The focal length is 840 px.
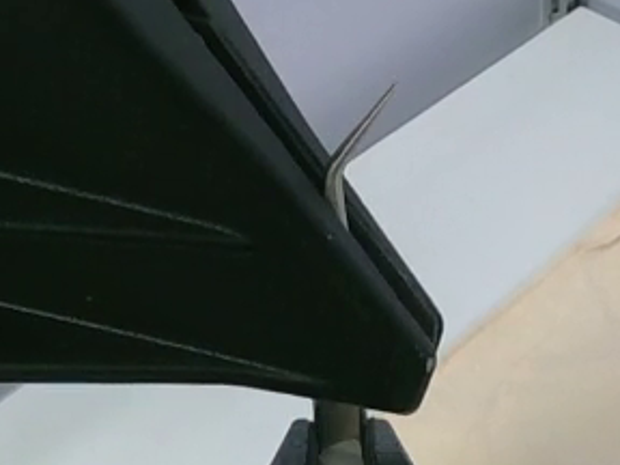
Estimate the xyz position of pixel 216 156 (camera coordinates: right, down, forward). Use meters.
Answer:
(-0.012, -0.009, 0.106)

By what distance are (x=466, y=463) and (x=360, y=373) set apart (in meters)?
0.39

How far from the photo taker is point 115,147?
4.22 inches

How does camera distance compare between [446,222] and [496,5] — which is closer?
[446,222]

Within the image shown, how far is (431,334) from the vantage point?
4.97 inches

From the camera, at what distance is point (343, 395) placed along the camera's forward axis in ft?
0.41

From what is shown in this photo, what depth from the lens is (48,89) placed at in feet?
0.34

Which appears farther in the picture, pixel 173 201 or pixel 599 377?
pixel 599 377

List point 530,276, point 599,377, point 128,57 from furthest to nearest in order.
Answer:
point 530,276 → point 599,377 → point 128,57

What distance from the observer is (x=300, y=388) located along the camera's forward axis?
123 millimetres

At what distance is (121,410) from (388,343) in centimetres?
48.0

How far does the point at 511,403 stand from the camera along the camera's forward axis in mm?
505

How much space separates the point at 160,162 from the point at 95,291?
2.3 centimetres

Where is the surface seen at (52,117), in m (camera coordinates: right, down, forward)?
(-0.031, -0.014, 0.106)

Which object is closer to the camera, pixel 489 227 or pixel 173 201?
pixel 173 201

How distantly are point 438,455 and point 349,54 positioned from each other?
35.5 cm

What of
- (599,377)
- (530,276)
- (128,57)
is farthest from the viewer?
(530,276)

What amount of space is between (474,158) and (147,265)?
0.58 m

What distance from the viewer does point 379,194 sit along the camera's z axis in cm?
66.0

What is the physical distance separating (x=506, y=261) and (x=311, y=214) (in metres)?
0.50

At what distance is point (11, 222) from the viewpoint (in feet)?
0.34

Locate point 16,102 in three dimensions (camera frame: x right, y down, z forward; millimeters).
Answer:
(-36, -15, 105)

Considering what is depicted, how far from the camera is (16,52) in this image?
4.03 inches
